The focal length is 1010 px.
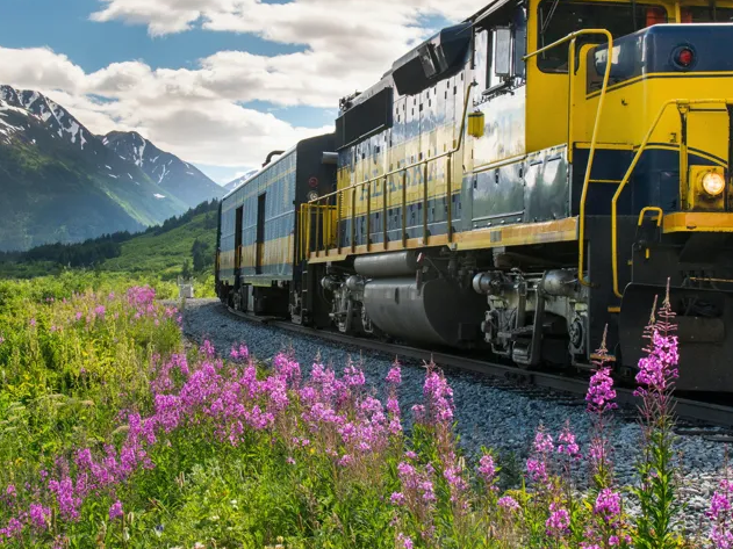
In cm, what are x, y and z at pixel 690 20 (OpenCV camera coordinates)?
(298, -234, 922)

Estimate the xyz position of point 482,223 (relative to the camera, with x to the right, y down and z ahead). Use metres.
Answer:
(1.19, -0.53, 10.36)

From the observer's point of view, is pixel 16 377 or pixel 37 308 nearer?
pixel 16 377

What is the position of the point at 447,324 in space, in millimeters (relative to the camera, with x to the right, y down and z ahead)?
(917, 553, 11531)

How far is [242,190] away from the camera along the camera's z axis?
86.1 feet

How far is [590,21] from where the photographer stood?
938 cm

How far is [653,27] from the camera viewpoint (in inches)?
335

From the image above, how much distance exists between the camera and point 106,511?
4.96 m

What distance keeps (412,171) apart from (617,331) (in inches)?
205

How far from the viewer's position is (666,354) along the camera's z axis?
3071 mm

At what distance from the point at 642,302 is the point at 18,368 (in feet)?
23.2

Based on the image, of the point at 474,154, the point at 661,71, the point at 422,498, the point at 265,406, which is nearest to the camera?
the point at 422,498

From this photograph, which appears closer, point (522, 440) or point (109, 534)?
point (109, 534)

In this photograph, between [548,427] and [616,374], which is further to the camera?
[616,374]

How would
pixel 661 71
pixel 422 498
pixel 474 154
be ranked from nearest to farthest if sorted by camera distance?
pixel 422 498, pixel 661 71, pixel 474 154

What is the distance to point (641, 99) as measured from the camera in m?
8.58

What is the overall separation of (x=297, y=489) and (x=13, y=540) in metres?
1.30

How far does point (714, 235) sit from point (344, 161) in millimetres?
9893

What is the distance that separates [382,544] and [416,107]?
945 cm

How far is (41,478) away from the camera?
5308 millimetres

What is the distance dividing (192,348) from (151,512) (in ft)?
26.4

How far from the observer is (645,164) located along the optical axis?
8.63m

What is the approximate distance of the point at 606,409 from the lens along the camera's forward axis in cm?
781
